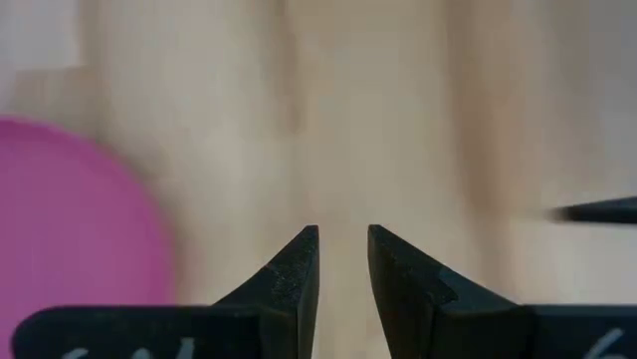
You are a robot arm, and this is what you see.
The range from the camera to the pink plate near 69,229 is 0.195 meters.
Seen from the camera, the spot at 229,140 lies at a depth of 0.216 meters.
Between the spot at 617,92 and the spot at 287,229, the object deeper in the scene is the spot at 617,92.
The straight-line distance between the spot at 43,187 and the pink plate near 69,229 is 0.030 meters.
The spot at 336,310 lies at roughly 0.216 meters from the camera.
